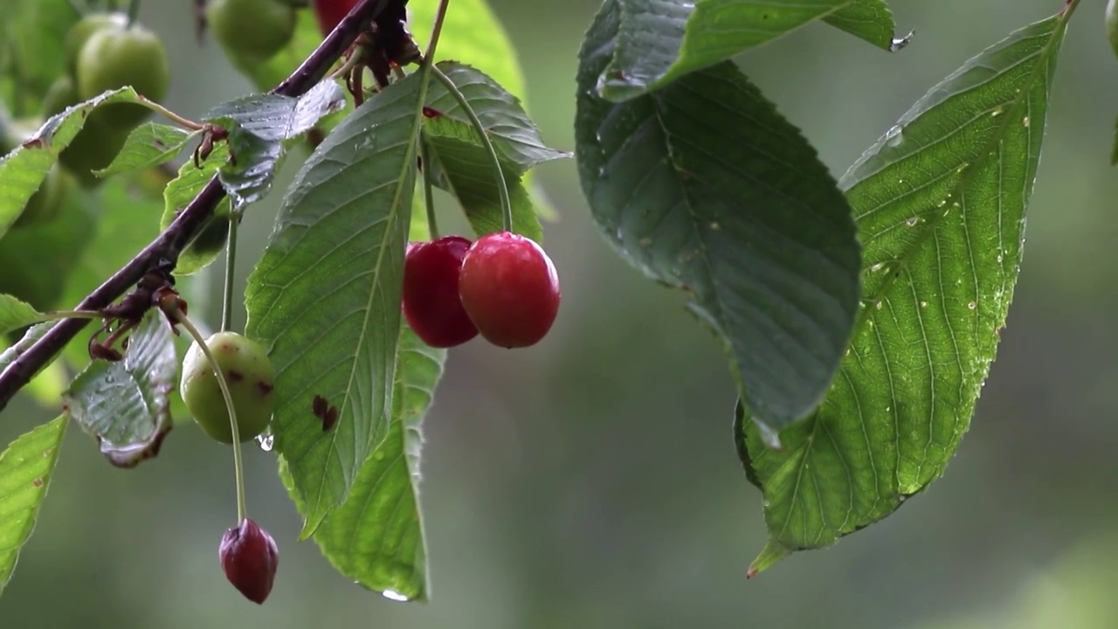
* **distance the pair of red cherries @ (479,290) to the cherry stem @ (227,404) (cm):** 4.8
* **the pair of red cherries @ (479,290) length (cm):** 2.8
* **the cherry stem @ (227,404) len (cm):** 4.0
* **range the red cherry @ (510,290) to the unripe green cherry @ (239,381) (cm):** 4.9
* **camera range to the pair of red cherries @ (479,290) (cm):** 33.6
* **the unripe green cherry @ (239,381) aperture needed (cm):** 1.7
